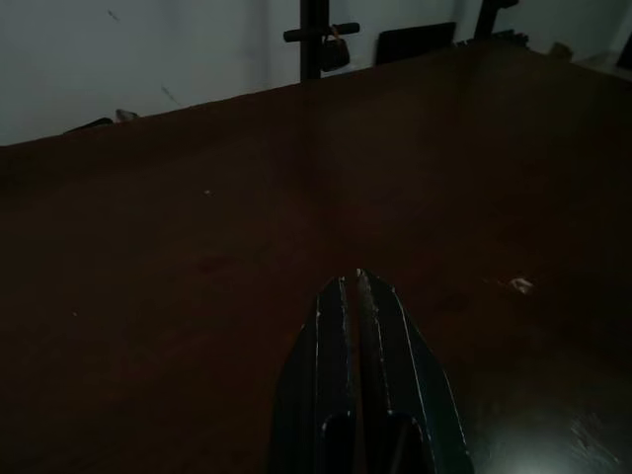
Prompt: Okay, the spot at pixel (485, 299) versus the spot at pixel (193, 239): which one's closer to the camera?
Response: spot at pixel (485, 299)

Prompt: What's the 3D distance the spot at pixel (141, 286) to the spot at pixel (538, 449) (centimeters)? Leave out the unit.
Response: 22.5

Prompt: Taking the spot at pixel (258, 222) as the reference, how far behind it is the spot at pixel (377, 133) in depth (centimeters)? Leave out the unit.
Response: 11.2

Prompt: Does the camera see the spot at pixel (538, 449) from a shorter distance than the spot at pixel (489, 293)?
Response: Yep

